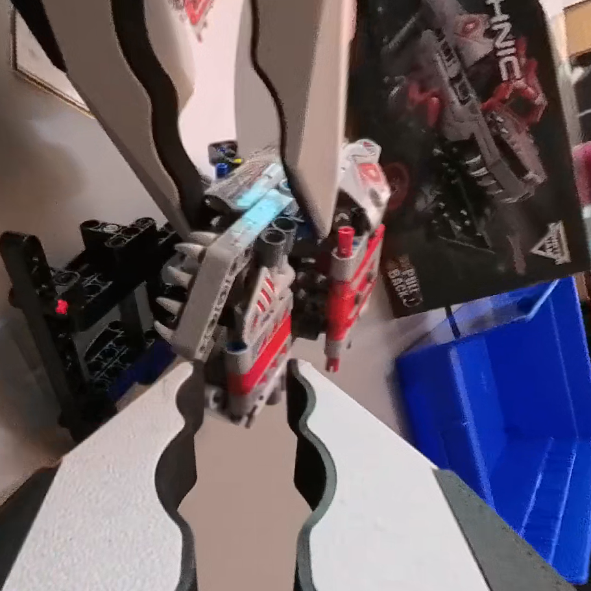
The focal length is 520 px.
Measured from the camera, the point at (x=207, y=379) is 15.5 cm away.
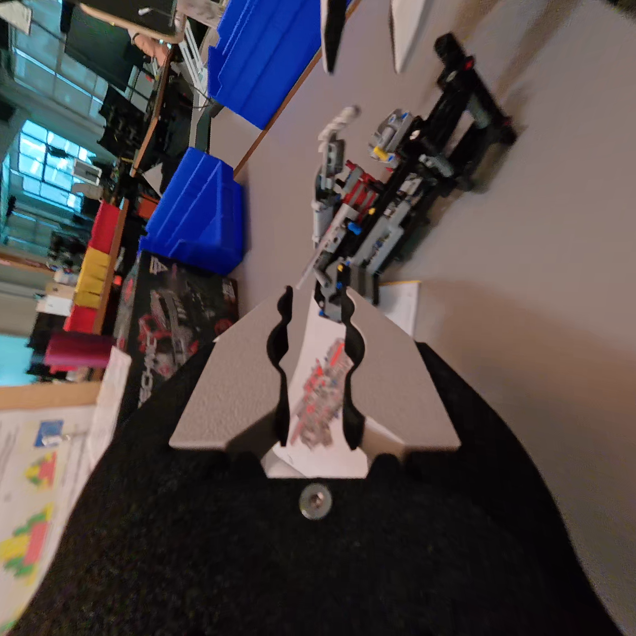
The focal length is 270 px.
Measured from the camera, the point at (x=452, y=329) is 19.1 cm away.
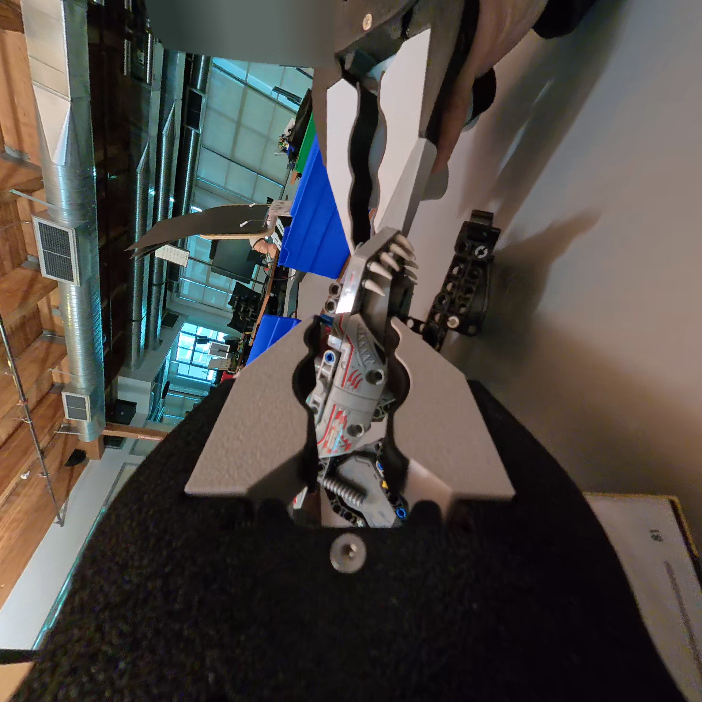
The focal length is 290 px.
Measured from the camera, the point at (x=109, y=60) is 358.5 cm away.
